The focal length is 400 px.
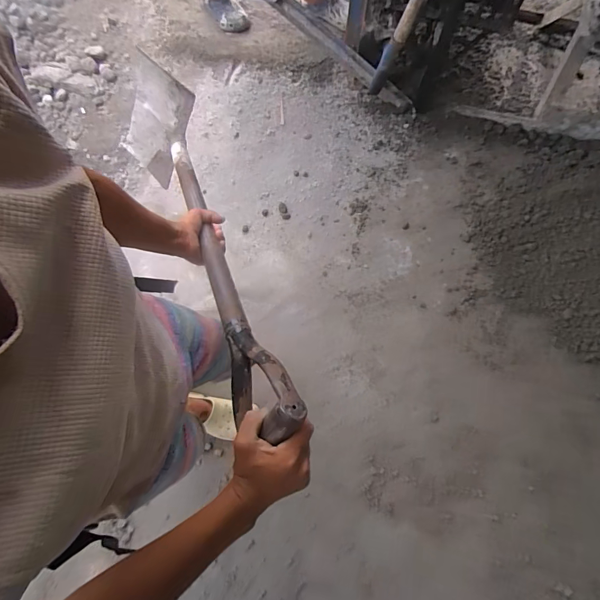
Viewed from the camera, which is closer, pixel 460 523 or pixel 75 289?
pixel 75 289

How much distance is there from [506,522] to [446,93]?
1.510 meters

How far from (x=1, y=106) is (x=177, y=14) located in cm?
205.8

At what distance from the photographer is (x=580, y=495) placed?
1149 mm

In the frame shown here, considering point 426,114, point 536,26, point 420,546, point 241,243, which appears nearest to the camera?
point 420,546

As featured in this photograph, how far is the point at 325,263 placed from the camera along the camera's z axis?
136.6cm

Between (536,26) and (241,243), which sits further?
(536,26)

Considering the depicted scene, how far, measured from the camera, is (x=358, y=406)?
1.215m

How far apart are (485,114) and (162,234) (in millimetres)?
1477

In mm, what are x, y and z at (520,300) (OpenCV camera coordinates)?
(739, 1, 1327)

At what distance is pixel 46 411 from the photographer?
0.649ft

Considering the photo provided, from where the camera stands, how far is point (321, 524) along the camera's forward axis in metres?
1.137

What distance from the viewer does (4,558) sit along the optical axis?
173 millimetres

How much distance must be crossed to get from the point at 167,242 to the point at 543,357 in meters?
1.229

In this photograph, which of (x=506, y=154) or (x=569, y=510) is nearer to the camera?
(x=569, y=510)

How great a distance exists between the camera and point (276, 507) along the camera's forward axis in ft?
3.825

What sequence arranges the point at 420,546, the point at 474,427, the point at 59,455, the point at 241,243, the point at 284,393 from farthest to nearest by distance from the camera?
1. the point at 241,243
2. the point at 474,427
3. the point at 420,546
4. the point at 284,393
5. the point at 59,455

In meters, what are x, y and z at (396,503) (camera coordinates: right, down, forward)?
(0.278, 0.586, 1.139)

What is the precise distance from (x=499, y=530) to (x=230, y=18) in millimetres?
2105

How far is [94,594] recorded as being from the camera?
0.347m

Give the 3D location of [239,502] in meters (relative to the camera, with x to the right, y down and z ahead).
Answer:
(-0.061, 0.203, 0.396)

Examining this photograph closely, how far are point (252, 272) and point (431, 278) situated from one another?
0.611 m

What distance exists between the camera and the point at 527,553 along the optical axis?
43.10 inches
